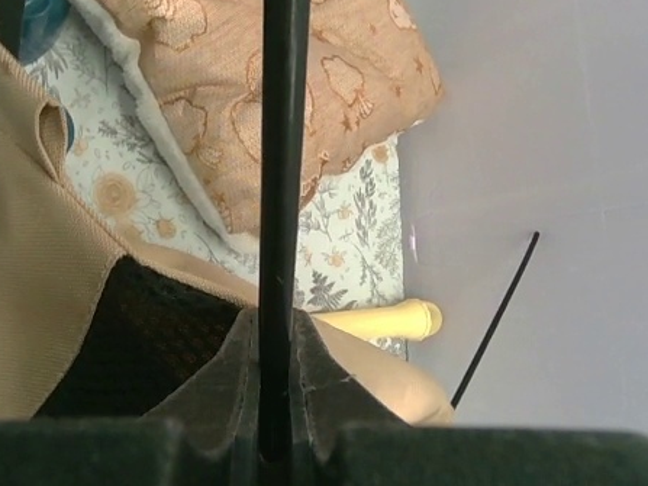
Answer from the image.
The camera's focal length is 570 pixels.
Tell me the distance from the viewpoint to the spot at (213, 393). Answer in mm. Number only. 88
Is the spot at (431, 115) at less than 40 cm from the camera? no
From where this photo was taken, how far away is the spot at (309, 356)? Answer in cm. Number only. 10.8
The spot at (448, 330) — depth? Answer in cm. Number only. 68.7
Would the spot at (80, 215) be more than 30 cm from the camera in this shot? no
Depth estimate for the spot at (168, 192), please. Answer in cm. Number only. 52.8
